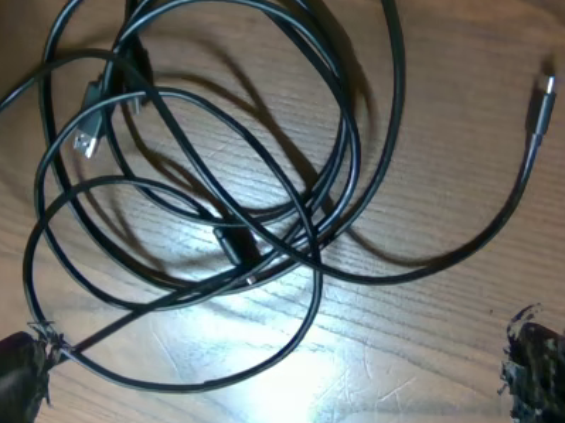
### What's the camera depth reading for pixel (x=98, y=106) in cm? Digits only.
22.8

### Find the depth of pixel (x=336, y=224). Measure in cm. Digits only.
23.7

### Please tell me the depth of pixel (x=251, y=12) as seen from the camera. Measure in cm. Digits only.
21.7

